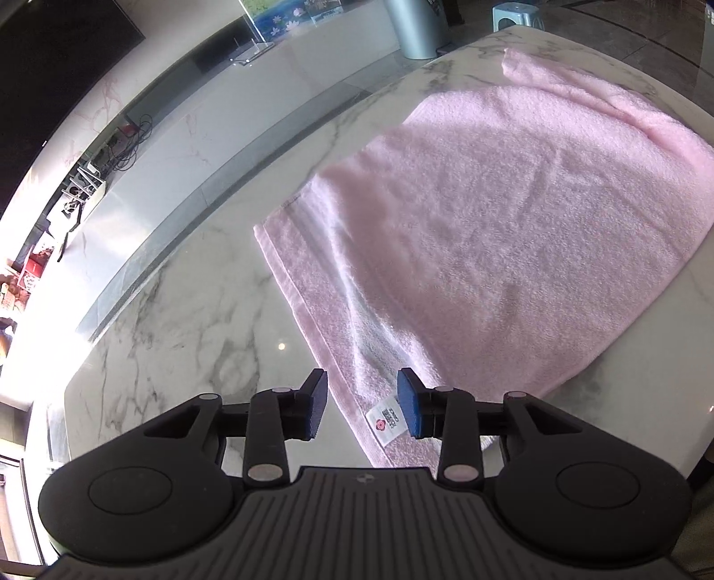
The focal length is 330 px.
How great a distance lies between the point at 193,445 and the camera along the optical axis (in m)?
0.064

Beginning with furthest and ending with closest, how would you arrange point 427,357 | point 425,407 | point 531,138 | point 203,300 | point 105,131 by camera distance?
point 105,131 > point 203,300 > point 531,138 > point 427,357 > point 425,407

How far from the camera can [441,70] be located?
374 mm

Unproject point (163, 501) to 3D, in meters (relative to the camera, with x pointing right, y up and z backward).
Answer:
(-0.037, -0.038, -0.044)

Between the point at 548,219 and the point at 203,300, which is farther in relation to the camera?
the point at 203,300

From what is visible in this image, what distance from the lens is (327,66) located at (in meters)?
1.138

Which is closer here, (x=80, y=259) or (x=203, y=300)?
(x=203, y=300)

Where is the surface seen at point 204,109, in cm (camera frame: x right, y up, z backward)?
(-59.5, 70.5, -100.3)

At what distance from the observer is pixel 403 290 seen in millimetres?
255

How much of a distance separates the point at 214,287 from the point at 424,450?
263mm

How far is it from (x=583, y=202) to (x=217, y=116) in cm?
126.7

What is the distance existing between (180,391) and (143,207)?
1166 mm

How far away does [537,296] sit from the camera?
0.215 meters

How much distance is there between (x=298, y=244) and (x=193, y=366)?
6.43 inches

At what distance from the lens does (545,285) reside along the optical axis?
21.6 centimetres

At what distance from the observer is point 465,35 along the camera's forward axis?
115.1 centimetres

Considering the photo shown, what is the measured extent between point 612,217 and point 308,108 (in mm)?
1282

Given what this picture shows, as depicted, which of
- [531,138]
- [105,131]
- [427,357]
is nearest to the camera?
[427,357]

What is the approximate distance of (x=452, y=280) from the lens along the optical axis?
0.244m

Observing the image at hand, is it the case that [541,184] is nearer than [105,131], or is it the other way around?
[541,184]

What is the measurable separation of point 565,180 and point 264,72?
1.226 m

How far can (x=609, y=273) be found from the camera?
19.9 centimetres

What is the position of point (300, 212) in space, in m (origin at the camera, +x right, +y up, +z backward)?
(-0.063, 0.086, -0.331)
